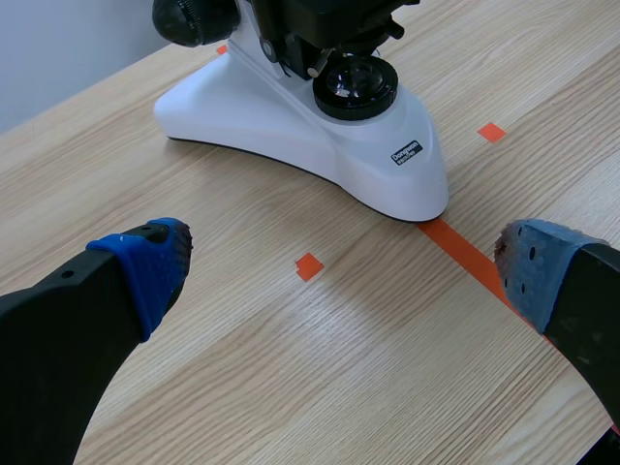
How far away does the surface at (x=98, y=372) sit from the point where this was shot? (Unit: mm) 79
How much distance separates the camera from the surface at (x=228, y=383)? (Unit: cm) 26.9
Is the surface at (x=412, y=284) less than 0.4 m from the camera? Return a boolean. True
